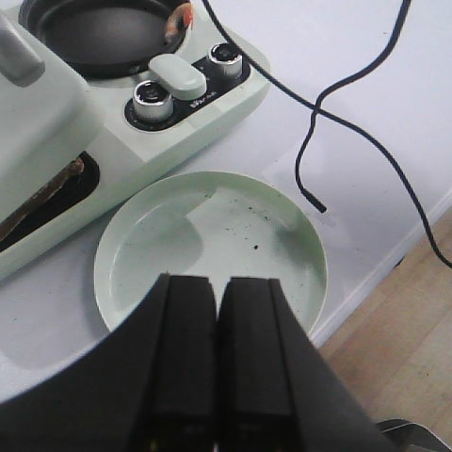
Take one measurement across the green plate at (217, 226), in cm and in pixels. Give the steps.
Actual span ≈ 18.2 cm
Edges: (98, 249), (323, 252)
Apparent span = √((323 − 98)² + (252 − 249)²) = 225 px
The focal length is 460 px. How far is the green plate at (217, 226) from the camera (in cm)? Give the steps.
Distance = focal length × actual span / apparent span = 460 × 18.2 / 225 = 37.2 cm
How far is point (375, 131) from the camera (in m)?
0.483
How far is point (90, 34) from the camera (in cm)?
47.1
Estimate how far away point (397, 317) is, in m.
1.184
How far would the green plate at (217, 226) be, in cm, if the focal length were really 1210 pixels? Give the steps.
Distance = focal length × actual span / apparent span = 1210 × 18.2 / 225 = 97.9 cm
